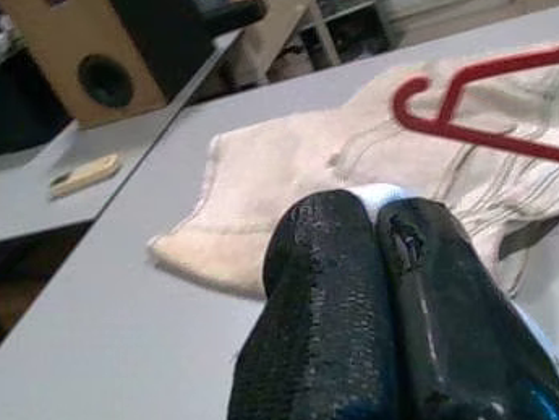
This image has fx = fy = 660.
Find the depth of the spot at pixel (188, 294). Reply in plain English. Measured from the camera, the spot at pixel (188, 294) is 0.706m away.
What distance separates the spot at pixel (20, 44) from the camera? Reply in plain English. The z-distance from the camera to the spot at pixel (20, 44) is 1.268m.
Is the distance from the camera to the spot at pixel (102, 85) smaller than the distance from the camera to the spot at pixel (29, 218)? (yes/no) No.
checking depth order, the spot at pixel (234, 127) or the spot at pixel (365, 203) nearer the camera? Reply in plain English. In the depth comparison of the spot at pixel (234, 127) and the spot at pixel (365, 203), the closer one is the spot at pixel (365, 203).
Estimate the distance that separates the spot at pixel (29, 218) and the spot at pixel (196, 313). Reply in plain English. As the crow flies, the spot at pixel (29, 218) to the spot at pixel (196, 313) is 0.479m.
